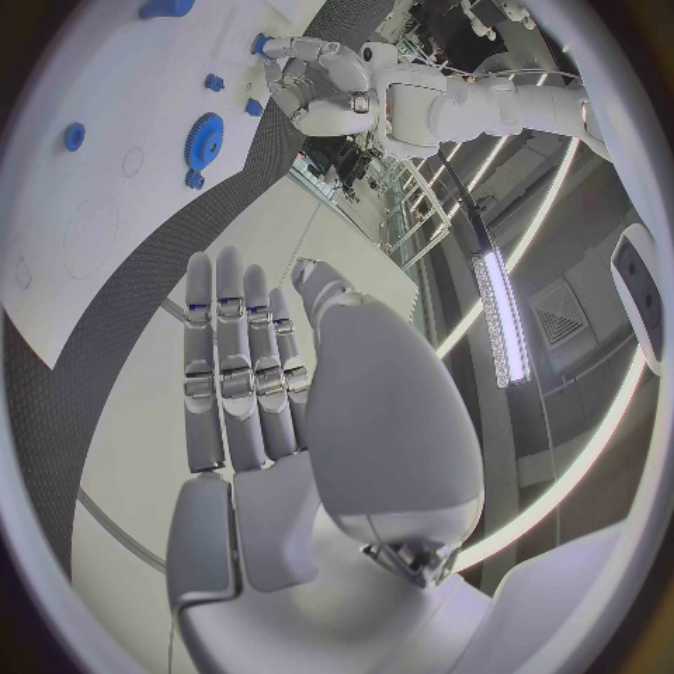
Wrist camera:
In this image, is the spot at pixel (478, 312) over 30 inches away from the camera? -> Yes.
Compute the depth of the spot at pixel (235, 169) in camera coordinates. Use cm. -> Its depth is about 26.5 centimeters.
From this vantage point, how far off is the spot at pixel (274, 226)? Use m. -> About 1.152 meters from the camera.
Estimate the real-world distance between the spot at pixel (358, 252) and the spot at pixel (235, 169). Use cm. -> 118.9 centimeters
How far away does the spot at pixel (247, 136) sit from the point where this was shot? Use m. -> 0.231 meters or so.
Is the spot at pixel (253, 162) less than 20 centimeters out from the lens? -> No.
